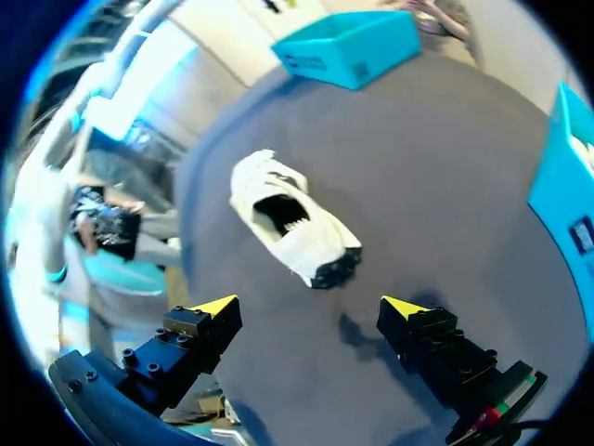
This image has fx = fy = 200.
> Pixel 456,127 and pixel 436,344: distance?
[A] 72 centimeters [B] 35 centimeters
[B] 35 centimeters
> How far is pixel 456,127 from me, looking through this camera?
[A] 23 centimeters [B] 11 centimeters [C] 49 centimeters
[A] 23 centimeters
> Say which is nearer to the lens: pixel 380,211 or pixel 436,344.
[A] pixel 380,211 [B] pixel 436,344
[B] pixel 436,344
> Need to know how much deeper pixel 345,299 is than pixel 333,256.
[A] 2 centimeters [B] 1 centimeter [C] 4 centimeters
[C] 4 centimeters
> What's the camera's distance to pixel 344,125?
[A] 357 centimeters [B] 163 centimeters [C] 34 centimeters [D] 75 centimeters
[C] 34 centimeters
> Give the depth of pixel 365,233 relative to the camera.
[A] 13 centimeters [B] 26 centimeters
[B] 26 centimeters
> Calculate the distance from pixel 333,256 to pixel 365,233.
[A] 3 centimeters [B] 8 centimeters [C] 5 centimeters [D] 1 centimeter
[B] 8 centimeters
